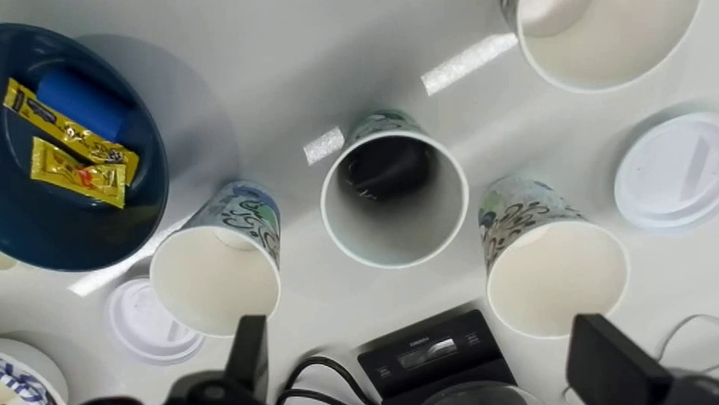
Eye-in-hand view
**If you cropped rows off the bottom of the photo one at a time, which of the white lid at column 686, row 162 or the white patterned cup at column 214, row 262 would disappear first?
a. the white lid
b. the white patterned cup**
b

**Counting items across the picture from one side, which side, left or right, should you count from for the white lid to be counted before the white patterned cup?
a. right
b. left**
a

**If the frame were rotated by two half-turns, where would the white patterned cup sit relative to the white lid, right or left?
a. right
b. left**
b

